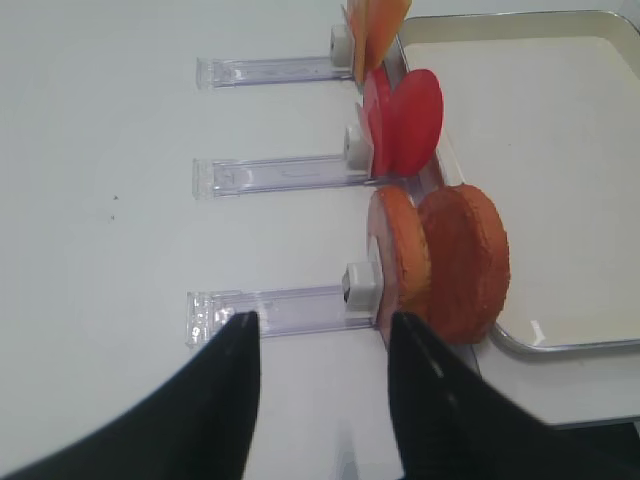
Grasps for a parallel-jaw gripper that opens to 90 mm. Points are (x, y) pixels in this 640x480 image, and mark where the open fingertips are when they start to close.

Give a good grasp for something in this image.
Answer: [[352, 113], [452, 130]]

